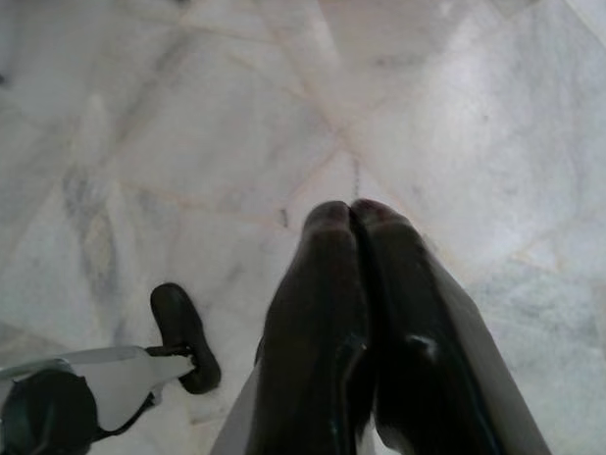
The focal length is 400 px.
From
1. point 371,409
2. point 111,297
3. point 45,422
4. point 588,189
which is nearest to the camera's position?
point 371,409

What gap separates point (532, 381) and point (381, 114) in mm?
474

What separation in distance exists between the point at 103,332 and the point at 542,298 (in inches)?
28.79

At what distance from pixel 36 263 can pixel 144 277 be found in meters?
0.221

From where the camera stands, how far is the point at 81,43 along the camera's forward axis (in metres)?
0.800

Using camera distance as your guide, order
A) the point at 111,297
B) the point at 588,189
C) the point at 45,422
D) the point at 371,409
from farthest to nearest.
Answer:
the point at 111,297 > the point at 588,189 > the point at 45,422 > the point at 371,409

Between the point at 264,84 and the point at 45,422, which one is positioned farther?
the point at 264,84

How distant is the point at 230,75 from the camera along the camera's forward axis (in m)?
0.696

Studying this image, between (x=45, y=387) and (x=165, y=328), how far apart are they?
0.338 meters

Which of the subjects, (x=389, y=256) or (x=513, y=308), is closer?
(x=389, y=256)

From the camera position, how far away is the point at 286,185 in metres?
0.671

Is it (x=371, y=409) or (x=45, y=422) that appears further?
(x=45, y=422)

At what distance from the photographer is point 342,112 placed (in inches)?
26.13

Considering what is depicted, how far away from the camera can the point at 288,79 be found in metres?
0.680

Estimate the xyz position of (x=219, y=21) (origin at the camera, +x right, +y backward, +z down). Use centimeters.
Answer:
(-15.0, -70.6, -36.7)

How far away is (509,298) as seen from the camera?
615 millimetres

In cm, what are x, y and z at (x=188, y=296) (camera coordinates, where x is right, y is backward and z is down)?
(-19.7, -68.9, 11.9)

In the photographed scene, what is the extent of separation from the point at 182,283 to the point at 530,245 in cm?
56.5

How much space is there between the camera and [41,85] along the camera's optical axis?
804 millimetres

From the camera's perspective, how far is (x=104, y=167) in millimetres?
727

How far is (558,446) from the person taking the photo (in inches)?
23.63

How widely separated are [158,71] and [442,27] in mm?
501

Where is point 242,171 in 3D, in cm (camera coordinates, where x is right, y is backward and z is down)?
(-10.4, -68.3, -9.6)
